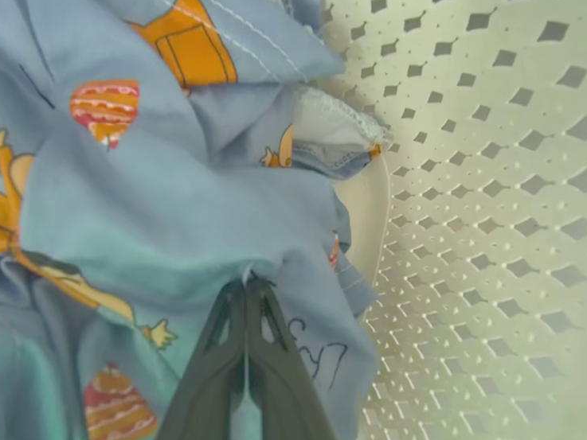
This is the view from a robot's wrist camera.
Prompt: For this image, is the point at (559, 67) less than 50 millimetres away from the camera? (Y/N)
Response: N

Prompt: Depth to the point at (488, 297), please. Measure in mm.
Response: 121 millimetres

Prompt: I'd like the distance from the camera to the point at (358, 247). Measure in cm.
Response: 18 centimetres

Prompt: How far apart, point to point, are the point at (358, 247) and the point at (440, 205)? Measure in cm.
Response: 5 centimetres

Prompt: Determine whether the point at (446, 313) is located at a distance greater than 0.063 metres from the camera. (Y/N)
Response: Y

